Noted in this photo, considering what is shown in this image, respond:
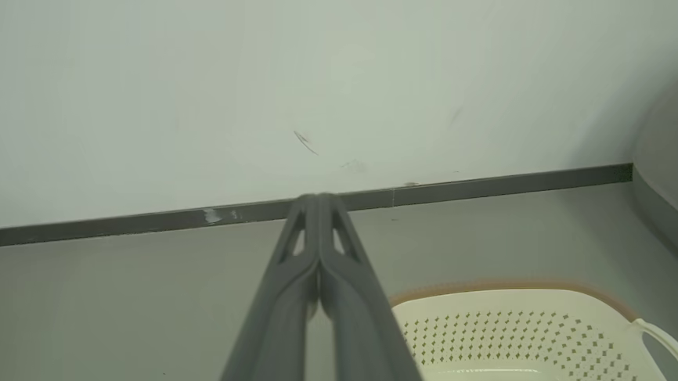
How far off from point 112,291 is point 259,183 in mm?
304

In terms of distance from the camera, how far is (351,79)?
57.8cm

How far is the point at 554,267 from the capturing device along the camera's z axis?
628 mm

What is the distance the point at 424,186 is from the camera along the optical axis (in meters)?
0.74

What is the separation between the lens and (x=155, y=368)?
0.54 metres

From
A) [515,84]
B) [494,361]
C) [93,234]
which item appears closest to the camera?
[494,361]

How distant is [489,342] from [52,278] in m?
0.71

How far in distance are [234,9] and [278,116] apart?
0.593ft

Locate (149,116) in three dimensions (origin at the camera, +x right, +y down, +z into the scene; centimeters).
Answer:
(-30.7, -11.9, 59.9)

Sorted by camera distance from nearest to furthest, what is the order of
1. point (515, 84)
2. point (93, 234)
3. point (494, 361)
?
1. point (494, 361)
2. point (515, 84)
3. point (93, 234)

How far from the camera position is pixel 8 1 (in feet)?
1.51

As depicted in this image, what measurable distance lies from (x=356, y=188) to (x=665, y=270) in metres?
0.51

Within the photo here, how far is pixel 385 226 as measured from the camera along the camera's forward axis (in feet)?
2.33

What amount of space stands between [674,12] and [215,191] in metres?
0.80

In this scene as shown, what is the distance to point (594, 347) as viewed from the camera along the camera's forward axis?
1.468 feet

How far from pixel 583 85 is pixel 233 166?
604 millimetres

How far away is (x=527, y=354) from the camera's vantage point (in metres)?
0.51

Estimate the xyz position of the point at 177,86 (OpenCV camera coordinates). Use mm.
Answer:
(-249, -160, 566)

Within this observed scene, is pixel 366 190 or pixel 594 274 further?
pixel 366 190

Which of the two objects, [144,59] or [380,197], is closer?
[144,59]

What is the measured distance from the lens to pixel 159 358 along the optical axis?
0.55 m

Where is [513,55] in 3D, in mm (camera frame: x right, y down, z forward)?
(265, -205, 569)

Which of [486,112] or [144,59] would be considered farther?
[486,112]
